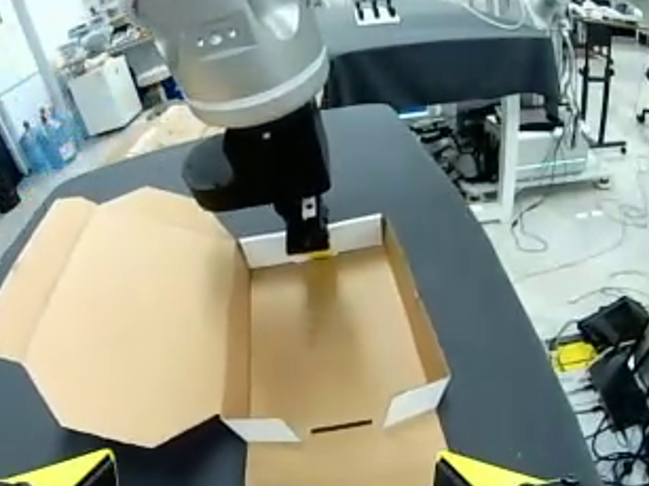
What's the z-distance of point [176, 364] from the camera? I need it in centimeters. Return JSON.
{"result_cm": 28.3}
Distance between point [470, 144] and point [187, 362] please
I need it in centimeters. Return JSON.
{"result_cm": 190.9}
How far back from the lens is point [485, 379]? I need it in centimeters. Return JSON.
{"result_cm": 30.6}
Find the distance between point [470, 144] and the camera. I need it in centimeters. Return JSON.
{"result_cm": 195.1}
How far into the scene is point [187, 362], counting from the camera? I need it in centimeters. Return JSON.
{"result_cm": 28.8}
How far off is point [89, 47] from point [176, 364]? I need it in centimeters. Return JSON.
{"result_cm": 475.5}
